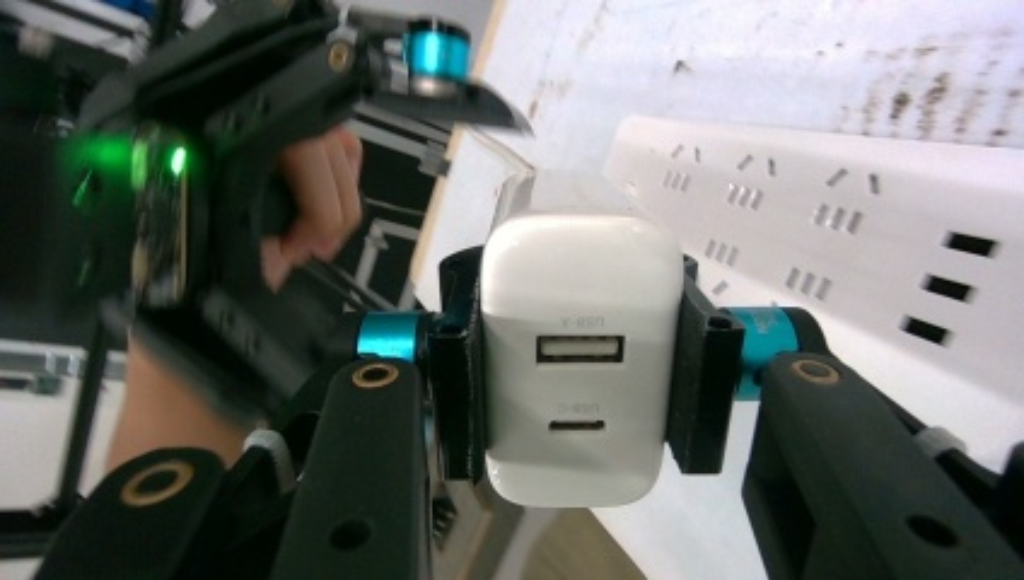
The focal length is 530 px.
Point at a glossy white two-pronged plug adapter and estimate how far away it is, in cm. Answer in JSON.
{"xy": [580, 269], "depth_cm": 8.5}
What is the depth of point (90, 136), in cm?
13.2
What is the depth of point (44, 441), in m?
2.186
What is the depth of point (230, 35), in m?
0.139
